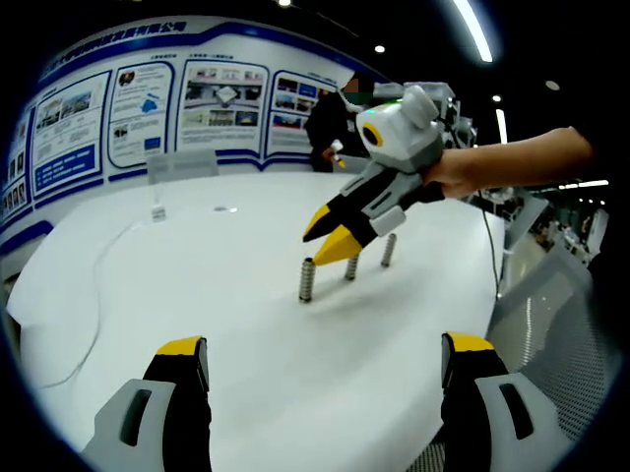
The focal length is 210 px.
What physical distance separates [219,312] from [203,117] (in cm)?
218.4

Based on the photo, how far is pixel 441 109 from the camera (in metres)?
1.635

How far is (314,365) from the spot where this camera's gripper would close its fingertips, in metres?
0.078

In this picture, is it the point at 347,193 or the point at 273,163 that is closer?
the point at 347,193

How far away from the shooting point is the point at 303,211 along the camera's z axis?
0.558 meters

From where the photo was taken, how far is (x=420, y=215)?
0.705m

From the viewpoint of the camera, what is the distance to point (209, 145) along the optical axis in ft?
5.799

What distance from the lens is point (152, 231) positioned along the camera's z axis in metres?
0.347

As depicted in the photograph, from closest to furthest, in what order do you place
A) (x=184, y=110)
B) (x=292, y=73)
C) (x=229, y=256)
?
(x=229, y=256) < (x=184, y=110) < (x=292, y=73)

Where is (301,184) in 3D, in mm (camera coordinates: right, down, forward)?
(-88, -260, 924)

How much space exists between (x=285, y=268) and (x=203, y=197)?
48.7 cm

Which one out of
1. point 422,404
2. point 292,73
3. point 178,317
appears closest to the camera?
point 422,404

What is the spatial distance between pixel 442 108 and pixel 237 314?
251.0 cm

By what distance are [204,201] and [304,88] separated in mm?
2378

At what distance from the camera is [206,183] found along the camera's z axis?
0.799m

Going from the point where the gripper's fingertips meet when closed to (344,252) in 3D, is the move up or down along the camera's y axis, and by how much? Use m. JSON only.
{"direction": "up", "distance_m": 0.048}

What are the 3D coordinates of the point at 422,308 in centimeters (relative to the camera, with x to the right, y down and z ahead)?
(14.1, 9.3, 25.5)

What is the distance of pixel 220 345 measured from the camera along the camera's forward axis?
0.555 ft

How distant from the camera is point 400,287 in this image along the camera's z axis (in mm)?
296

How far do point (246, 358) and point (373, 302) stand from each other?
172 mm

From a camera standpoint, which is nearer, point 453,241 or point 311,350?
point 311,350

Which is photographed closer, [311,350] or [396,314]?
[311,350]

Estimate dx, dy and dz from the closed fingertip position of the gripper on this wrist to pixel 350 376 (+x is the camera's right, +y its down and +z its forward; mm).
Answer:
(24, 65, 45)

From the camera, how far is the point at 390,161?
194 millimetres

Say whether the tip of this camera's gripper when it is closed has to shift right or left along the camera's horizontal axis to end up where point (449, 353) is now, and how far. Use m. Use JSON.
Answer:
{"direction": "right", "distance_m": 0.060}

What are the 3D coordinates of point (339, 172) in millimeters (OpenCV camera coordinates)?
(139, -532, 1547)

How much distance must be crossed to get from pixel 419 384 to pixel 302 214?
46.3 cm
